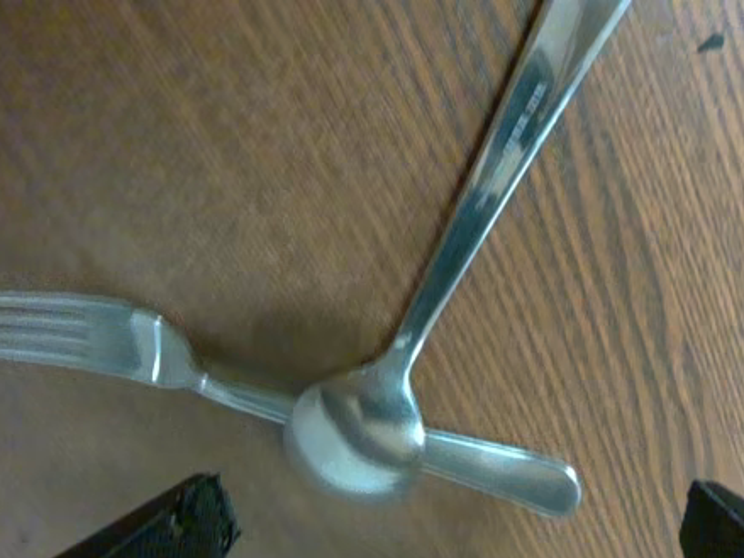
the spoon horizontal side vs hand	Left.
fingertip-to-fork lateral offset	129 millimetres to the left.
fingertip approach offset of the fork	85 millimetres.
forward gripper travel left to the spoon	66 millimetres.
